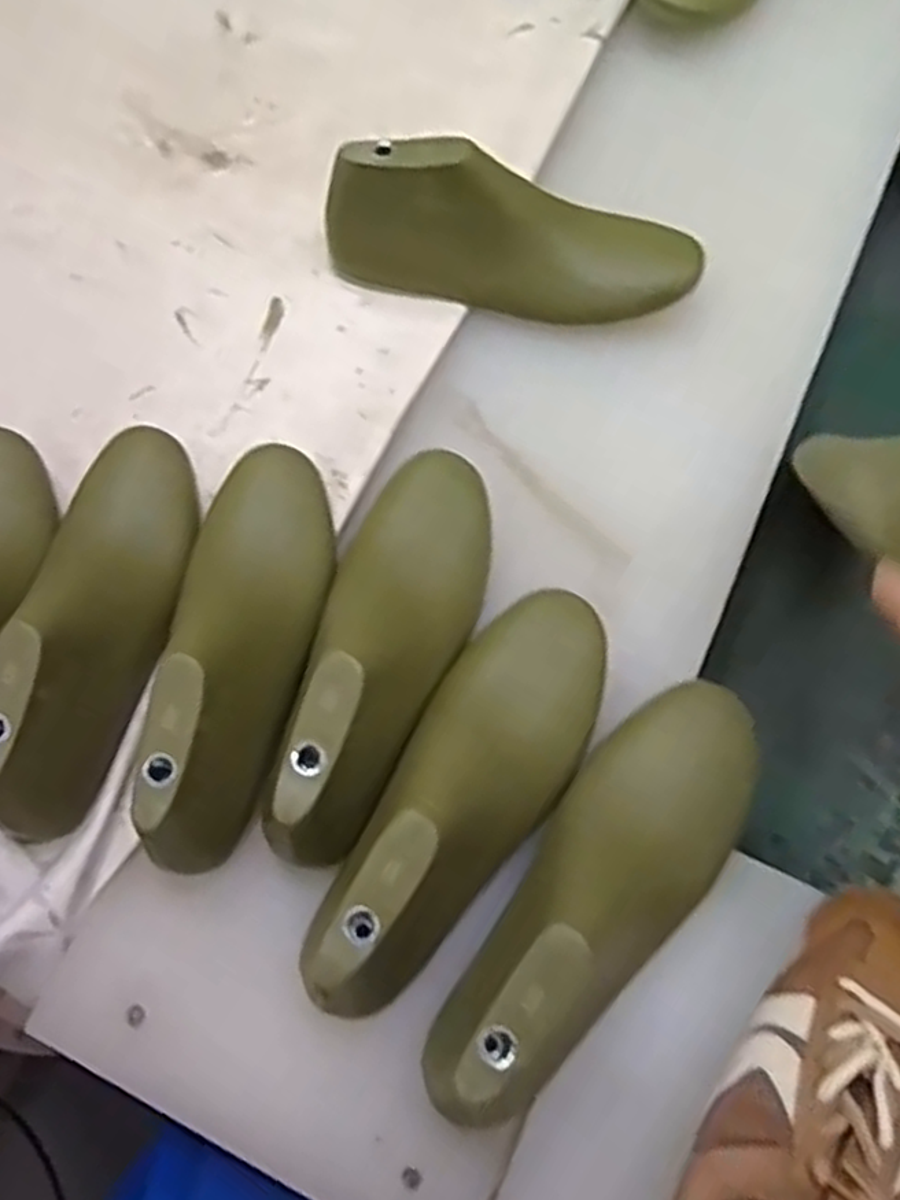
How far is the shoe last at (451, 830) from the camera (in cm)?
46.3
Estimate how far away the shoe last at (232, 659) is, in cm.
50.6
